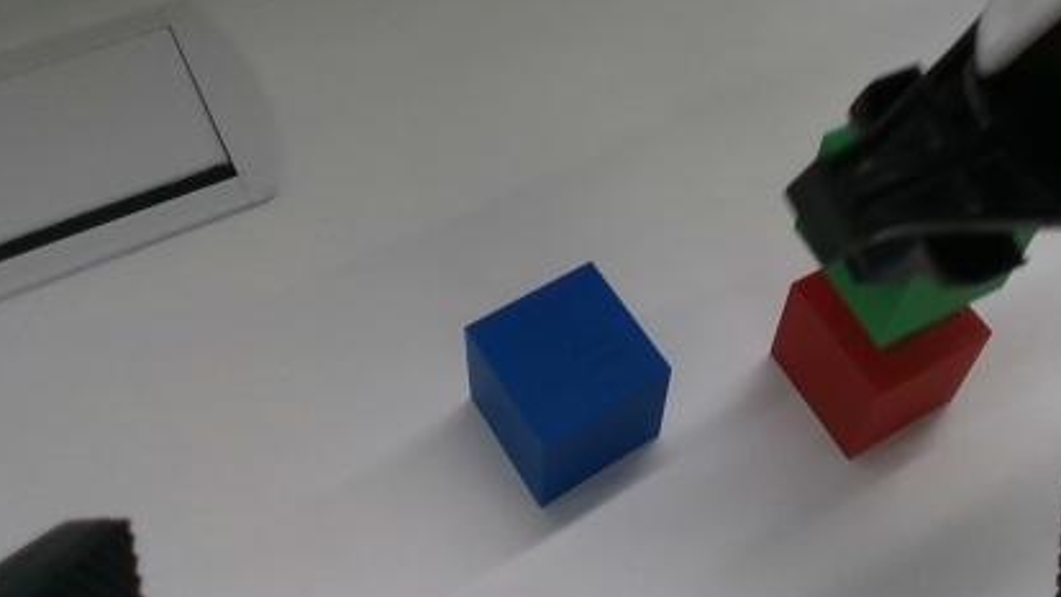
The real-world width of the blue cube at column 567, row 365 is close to 6.2 centimeters.
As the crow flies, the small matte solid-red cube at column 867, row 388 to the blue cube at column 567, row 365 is 9.5 centimeters.
